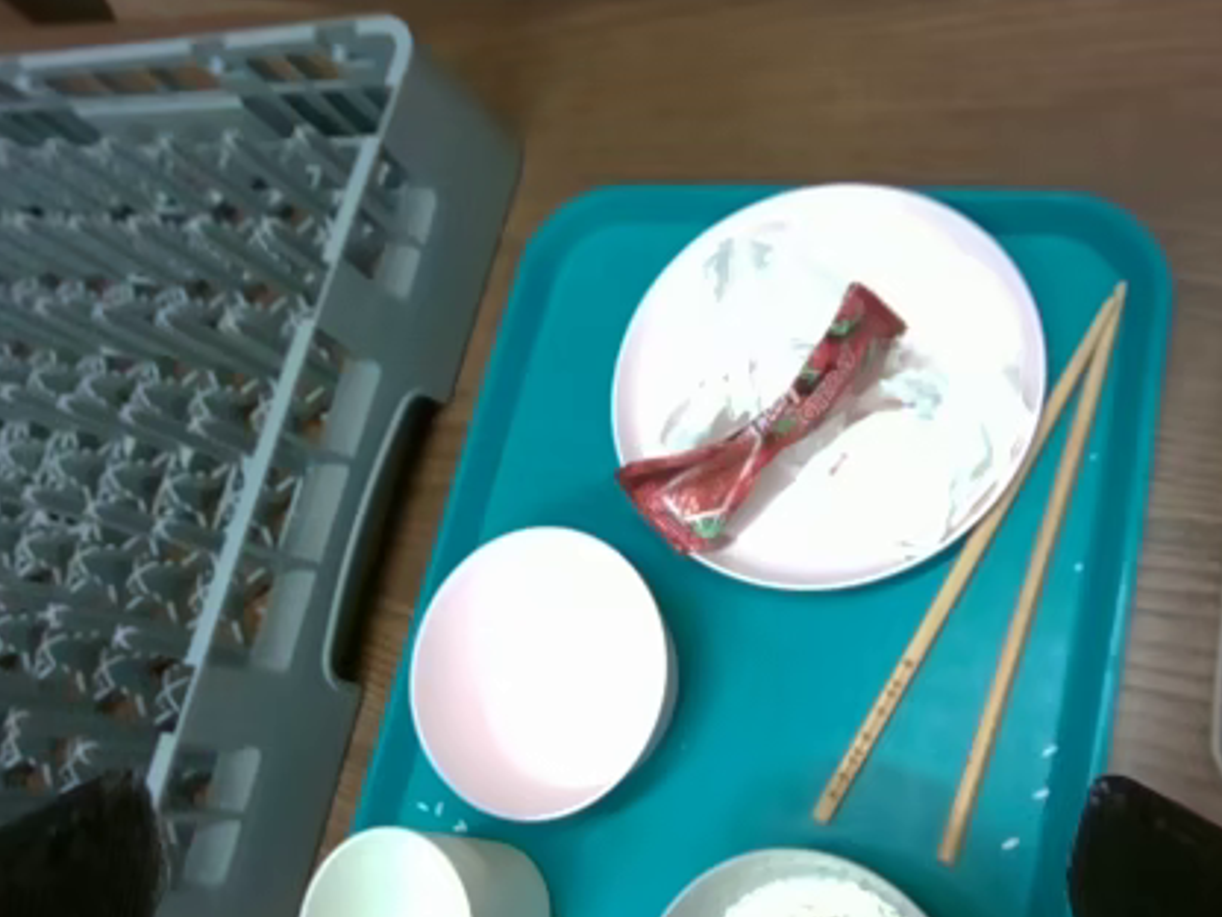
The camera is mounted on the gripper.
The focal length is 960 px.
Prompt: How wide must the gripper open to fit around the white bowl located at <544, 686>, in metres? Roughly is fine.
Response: 0.12 m

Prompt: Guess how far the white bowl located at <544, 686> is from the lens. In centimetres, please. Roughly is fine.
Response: 43 cm

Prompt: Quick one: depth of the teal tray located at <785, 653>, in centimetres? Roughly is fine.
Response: 40 cm

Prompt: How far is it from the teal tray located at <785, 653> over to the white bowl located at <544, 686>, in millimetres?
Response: 110 mm

